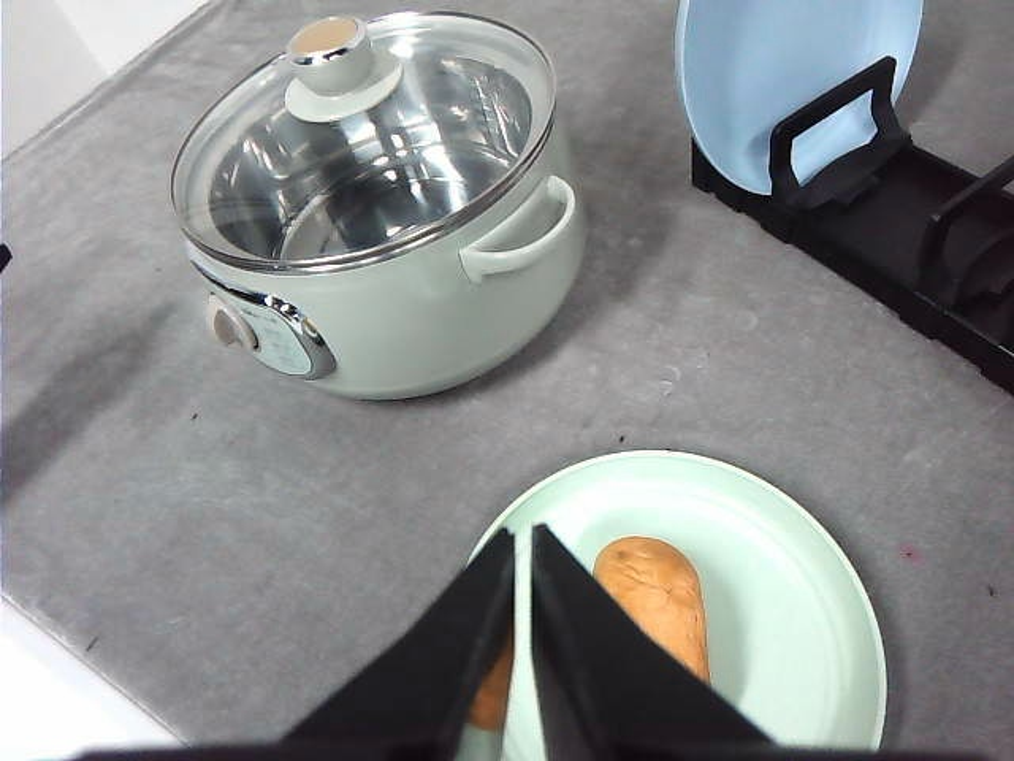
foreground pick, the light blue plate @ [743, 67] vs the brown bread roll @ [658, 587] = The brown bread roll.
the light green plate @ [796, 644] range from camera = 0.340 meters.
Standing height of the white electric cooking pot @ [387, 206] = 0.189 meters.
